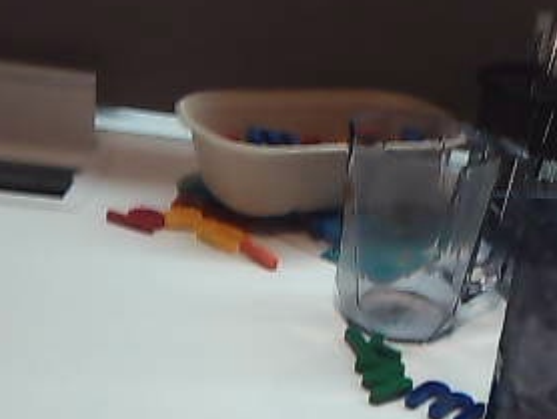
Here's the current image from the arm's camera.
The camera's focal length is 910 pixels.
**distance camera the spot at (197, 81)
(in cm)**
70.6 cm

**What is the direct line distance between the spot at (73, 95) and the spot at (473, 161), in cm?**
33.4 cm

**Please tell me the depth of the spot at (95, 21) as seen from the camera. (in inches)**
27.3 in

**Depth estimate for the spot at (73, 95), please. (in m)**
0.675 m

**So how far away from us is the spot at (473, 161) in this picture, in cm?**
44.4 cm

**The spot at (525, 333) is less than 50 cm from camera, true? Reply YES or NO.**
YES

